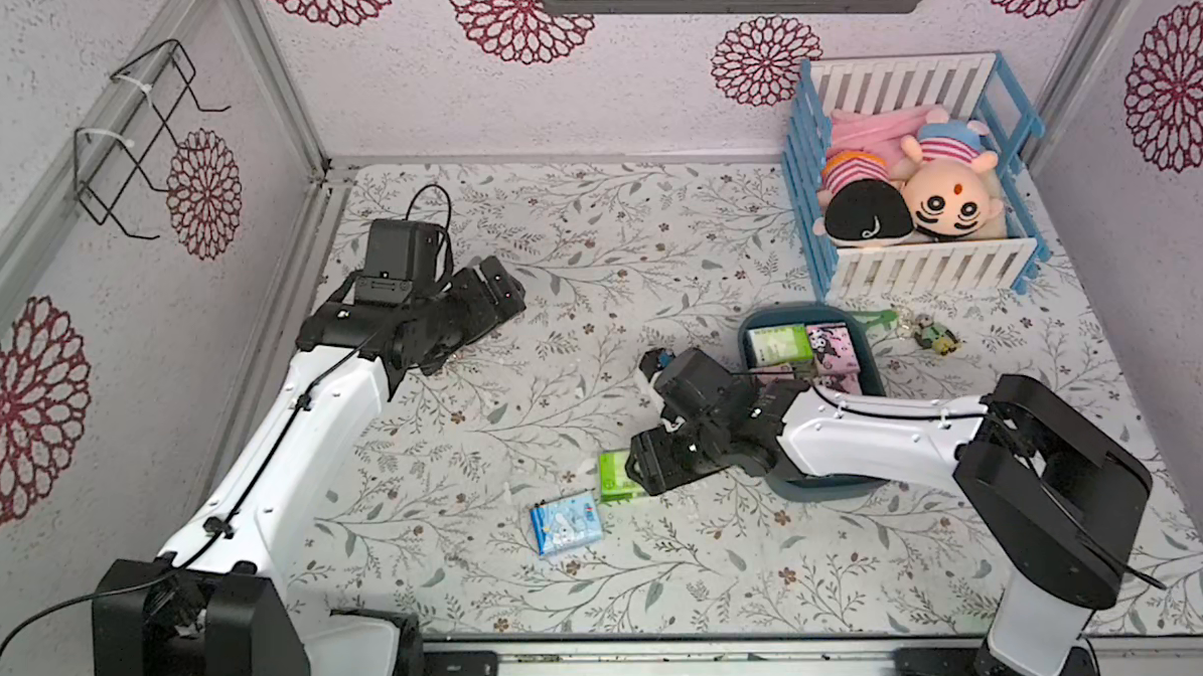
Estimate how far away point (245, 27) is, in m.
1.047
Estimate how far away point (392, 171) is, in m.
1.238
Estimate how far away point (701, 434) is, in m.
0.758
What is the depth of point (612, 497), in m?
0.874
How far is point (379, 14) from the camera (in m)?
1.075
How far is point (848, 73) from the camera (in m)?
1.089
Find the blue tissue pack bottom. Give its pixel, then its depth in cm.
(559, 524), 84.0 cm
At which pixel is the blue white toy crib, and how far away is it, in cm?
(828, 85), 109.9 cm
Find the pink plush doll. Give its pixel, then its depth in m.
(860, 201), 1.031 m
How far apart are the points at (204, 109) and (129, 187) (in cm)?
16.5
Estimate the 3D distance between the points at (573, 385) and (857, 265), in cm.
41.4
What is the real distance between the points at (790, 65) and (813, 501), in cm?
63.8
